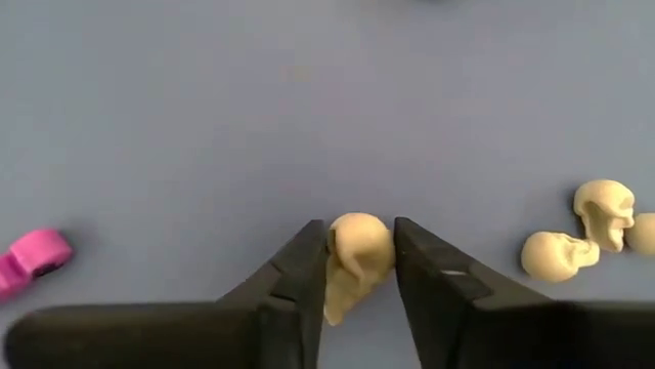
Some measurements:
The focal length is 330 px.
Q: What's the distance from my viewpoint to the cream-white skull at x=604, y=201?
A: Roughly 10.8 cm
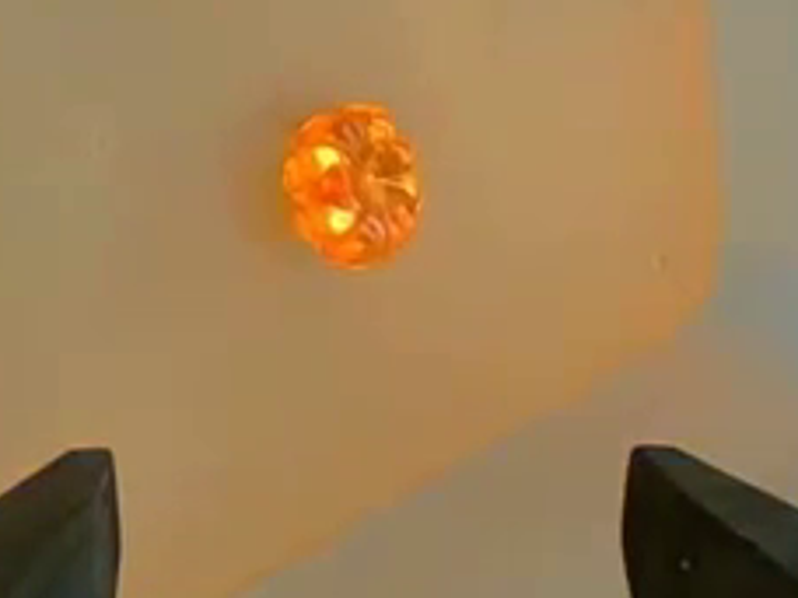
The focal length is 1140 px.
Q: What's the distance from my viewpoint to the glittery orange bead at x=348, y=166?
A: Roughly 16.7 cm
